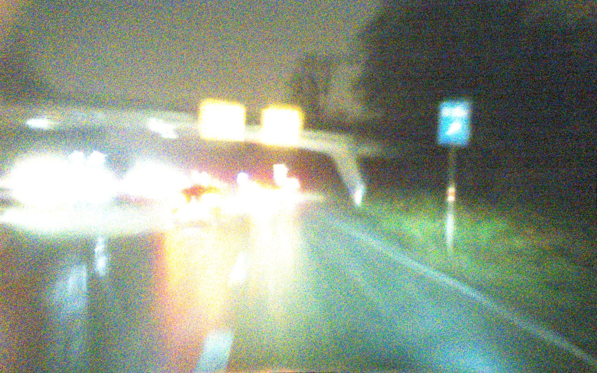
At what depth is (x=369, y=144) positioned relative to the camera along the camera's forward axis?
52.8 m

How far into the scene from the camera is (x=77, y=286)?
746cm

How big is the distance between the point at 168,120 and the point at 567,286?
38414 millimetres

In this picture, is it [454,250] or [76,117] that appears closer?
[454,250]

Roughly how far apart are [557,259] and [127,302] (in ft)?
26.0

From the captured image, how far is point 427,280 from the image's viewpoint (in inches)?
318

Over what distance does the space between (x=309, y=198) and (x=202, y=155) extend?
34.6 feet

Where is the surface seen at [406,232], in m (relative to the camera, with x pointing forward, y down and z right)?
(15.65, 1.47, 3.23)

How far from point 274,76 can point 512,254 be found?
36.8m

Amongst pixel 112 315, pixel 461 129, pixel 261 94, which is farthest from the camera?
pixel 261 94

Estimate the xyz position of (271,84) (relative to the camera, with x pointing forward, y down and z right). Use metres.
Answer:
(45.61, -8.55, -2.91)

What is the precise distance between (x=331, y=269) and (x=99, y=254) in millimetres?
4910

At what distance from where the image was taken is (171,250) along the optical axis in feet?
37.3

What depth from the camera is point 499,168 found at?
15358mm

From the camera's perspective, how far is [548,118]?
13.0 meters

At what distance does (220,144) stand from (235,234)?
770 cm

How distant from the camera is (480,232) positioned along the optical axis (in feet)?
48.9

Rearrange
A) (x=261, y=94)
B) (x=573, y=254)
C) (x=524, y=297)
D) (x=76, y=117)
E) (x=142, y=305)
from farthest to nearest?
(x=261, y=94) > (x=76, y=117) > (x=573, y=254) > (x=524, y=297) > (x=142, y=305)

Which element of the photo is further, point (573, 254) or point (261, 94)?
point (261, 94)

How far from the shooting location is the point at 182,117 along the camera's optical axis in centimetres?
4296

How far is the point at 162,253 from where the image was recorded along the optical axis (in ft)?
35.7

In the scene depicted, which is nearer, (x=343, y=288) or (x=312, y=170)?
(x=343, y=288)

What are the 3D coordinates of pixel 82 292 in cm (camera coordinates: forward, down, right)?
(699, 145, -307)
